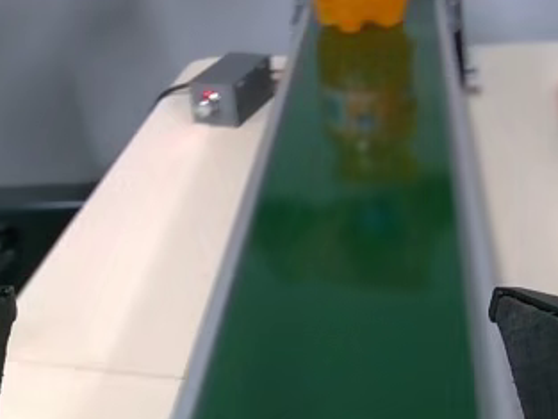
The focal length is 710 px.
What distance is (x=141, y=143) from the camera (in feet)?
1.85

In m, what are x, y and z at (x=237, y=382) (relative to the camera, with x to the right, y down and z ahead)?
(-0.013, 0.054, 0.217)

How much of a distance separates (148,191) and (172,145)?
67 millimetres

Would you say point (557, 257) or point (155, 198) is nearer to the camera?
point (557, 257)

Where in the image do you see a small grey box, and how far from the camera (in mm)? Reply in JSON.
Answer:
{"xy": [232, 98], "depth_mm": 536}

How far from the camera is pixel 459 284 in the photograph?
0.25 m

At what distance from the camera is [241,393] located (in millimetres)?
212

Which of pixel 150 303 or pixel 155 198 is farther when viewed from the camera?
pixel 155 198

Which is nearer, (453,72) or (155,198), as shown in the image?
(453,72)

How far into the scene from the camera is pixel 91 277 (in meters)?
0.42

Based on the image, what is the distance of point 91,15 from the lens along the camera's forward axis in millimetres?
835

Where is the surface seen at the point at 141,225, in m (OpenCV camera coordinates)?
(-0.092, 0.011, 0.462)

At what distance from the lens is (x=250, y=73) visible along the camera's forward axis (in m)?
0.54

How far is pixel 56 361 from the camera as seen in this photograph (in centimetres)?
35.9

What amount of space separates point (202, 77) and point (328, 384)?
0.39 metres

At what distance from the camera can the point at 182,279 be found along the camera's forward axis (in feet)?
1.31

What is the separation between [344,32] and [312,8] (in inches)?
2.58

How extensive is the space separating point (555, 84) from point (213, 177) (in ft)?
0.81

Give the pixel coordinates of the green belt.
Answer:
[369,357]
